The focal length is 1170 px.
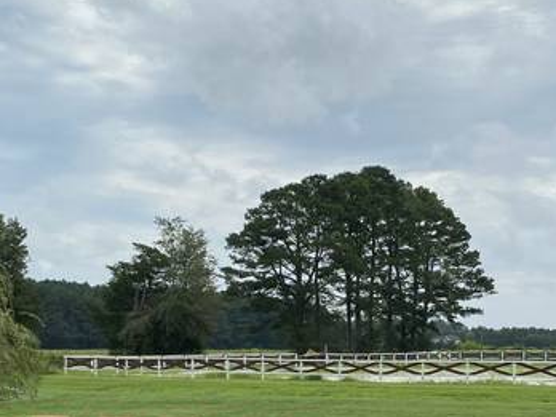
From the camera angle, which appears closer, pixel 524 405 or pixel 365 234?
pixel 524 405

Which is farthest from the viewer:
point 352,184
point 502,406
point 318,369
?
point 352,184

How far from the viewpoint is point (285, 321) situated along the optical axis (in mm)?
64656

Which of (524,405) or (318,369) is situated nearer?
(524,405)

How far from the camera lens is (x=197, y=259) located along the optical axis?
213ft

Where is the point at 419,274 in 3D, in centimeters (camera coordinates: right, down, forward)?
(799, 371, 6565)

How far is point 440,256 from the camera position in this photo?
66.1 m

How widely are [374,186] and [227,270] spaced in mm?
9555

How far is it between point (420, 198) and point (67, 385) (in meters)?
31.5

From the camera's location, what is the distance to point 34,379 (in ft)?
69.2

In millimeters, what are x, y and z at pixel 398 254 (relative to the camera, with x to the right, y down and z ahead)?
(6791, 2624, 65545)

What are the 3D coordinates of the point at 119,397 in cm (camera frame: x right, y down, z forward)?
(-446, 530, 3263)

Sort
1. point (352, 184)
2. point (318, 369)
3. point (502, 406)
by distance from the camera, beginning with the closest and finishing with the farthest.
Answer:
1. point (502, 406)
2. point (318, 369)
3. point (352, 184)

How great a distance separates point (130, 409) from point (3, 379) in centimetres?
865

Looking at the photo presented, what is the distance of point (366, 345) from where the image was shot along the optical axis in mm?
64550

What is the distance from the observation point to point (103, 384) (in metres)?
40.1

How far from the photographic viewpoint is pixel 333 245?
209 ft

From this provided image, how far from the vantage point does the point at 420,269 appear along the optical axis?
6567 centimetres

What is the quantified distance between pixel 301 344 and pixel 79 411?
120 ft

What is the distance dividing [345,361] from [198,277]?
62.9 ft

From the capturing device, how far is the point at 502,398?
104 feet

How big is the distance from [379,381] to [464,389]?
6.94 meters
